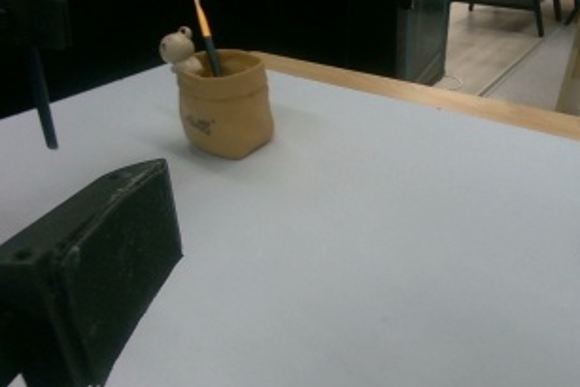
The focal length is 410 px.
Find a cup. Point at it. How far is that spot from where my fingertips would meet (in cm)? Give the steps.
Where the fingertips would meet: at (385, 214), depth ≈ 11.2 cm
Cup: at (227, 102), depth ≈ 33.5 cm
Forward = object depth - fingertip depth = 33.5 - 11.2 = 22.3 cm
Right of the fingertips ≈ -11.1 cm
Down from the fingertips ≈ -7.5 cm
Distance = sqrt(forward^2 + right^2 + down^2) = sqrt(22.3^2 + (-11.1)^2 + (-7.5)^2) = 26.0 cm
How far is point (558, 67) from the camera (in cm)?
251.1
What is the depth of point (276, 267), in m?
0.257
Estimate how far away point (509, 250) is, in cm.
26.3
